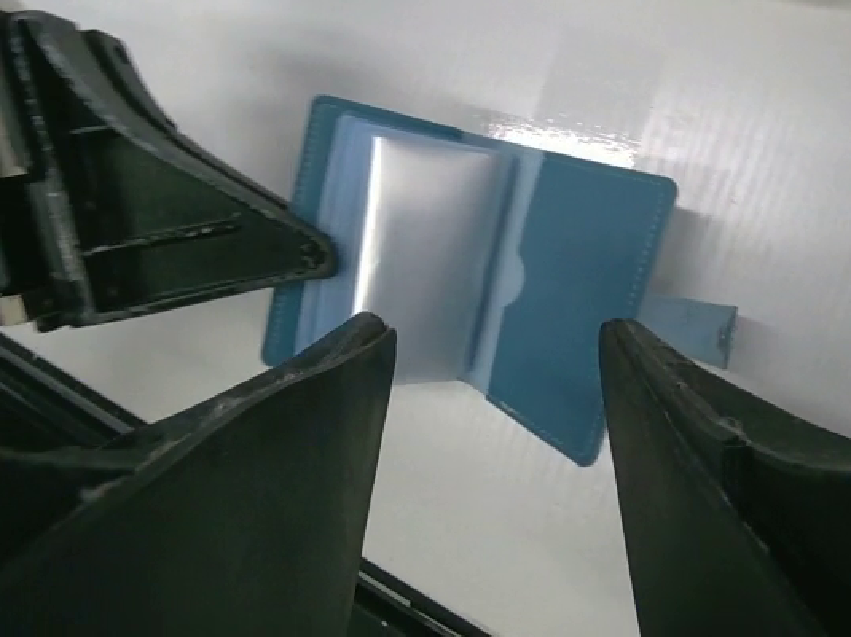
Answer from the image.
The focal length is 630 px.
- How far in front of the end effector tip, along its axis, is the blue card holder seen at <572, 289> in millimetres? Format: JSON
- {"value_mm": 55}
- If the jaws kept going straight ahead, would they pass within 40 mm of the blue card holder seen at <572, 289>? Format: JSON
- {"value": false}
